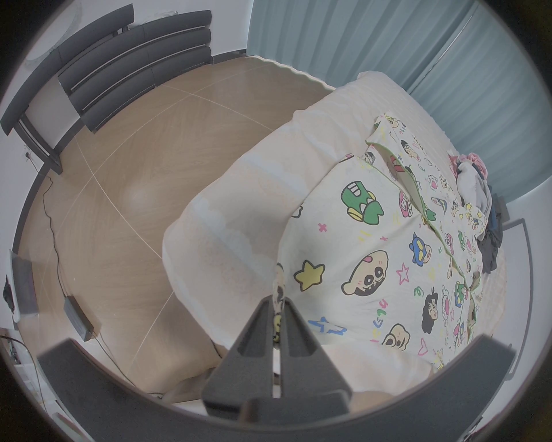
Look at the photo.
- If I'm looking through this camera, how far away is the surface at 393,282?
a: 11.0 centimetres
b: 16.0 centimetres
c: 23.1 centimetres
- a: 11.0 centimetres
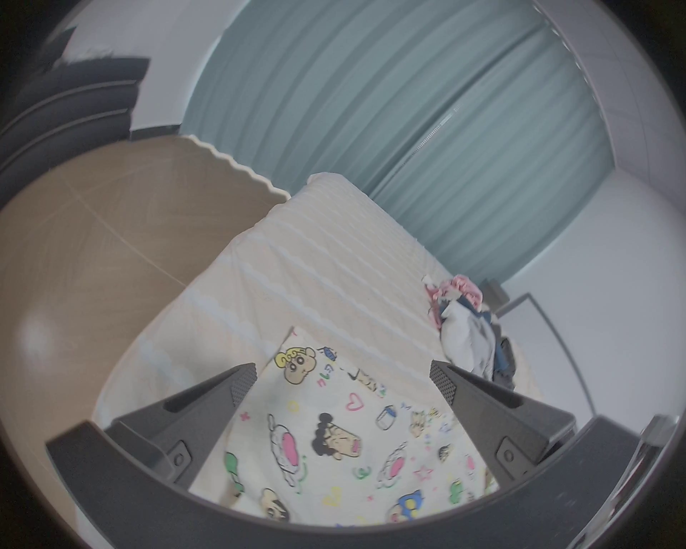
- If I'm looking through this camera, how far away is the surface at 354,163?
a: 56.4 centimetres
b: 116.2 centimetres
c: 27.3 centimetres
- b: 116.2 centimetres
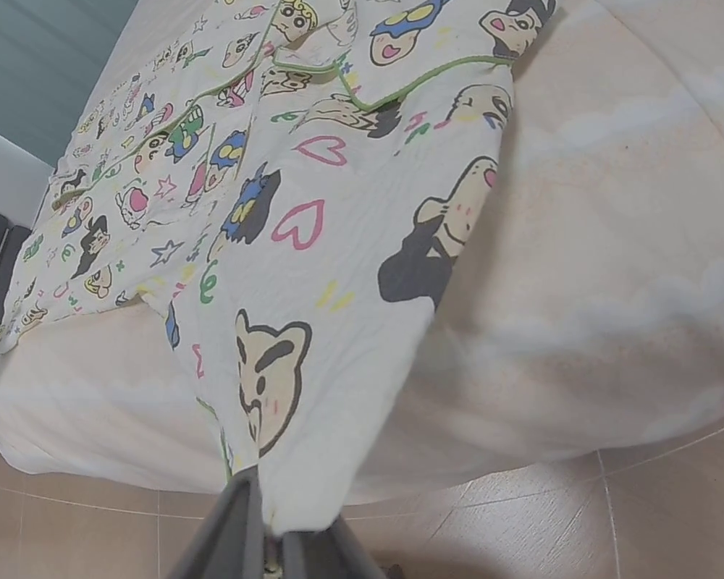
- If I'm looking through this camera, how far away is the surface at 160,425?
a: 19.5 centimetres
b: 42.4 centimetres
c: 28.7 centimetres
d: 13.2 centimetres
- a: 19.5 centimetres
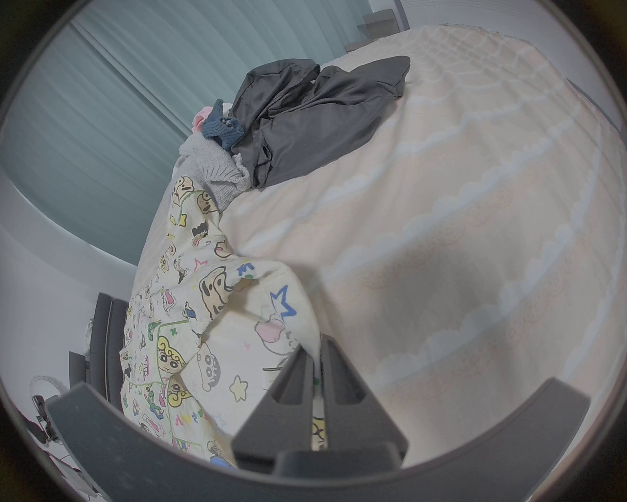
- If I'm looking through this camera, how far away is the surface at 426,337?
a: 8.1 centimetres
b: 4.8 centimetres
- a: 8.1 centimetres
